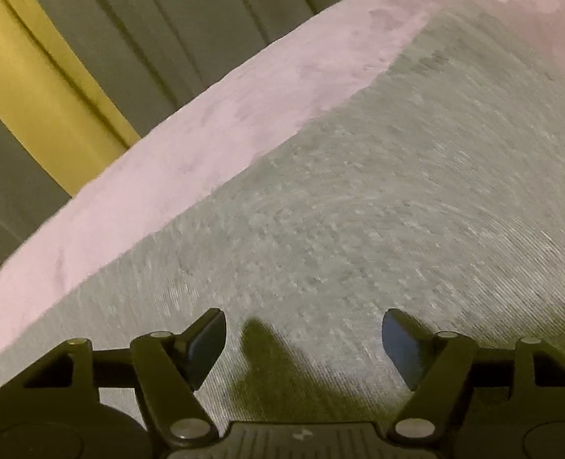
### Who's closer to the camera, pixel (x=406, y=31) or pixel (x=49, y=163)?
Pixel (x=406, y=31), I think.

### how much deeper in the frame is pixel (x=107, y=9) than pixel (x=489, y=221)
Something like 72.9 centimetres.

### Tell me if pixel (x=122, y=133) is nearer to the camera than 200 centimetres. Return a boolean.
True

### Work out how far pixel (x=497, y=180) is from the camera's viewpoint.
It's 15.8 centimetres away.

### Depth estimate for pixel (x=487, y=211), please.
Somewhere near 15.1 centimetres.

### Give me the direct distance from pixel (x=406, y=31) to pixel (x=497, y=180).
Roughly 22.2 centimetres in a straight line.

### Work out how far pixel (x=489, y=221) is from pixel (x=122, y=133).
The distance is about 114.9 centimetres.

